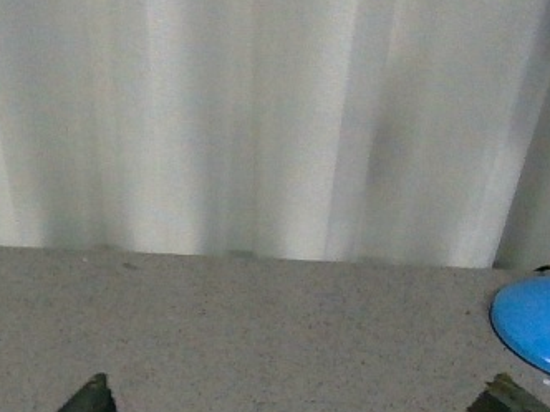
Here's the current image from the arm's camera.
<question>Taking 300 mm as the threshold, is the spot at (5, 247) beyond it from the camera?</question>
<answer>Yes.</answer>
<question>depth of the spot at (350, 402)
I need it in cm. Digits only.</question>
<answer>48.4</answer>
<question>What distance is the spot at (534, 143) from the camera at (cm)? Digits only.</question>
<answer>63.2</answer>
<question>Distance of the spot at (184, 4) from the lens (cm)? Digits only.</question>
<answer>53.8</answer>
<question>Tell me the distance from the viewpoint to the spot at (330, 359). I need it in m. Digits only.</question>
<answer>0.524</answer>
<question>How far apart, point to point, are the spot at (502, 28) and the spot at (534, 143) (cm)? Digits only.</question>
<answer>12.0</answer>
